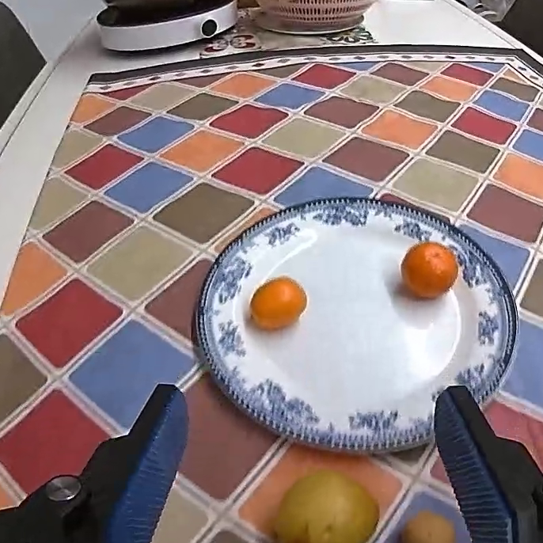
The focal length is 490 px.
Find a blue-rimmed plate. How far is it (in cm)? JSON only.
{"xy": [354, 377], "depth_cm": 29.2}
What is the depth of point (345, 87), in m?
0.590
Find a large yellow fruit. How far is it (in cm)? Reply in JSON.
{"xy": [327, 516], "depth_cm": 19.4}
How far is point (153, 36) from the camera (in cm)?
65.9
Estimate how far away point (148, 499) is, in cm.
8.4
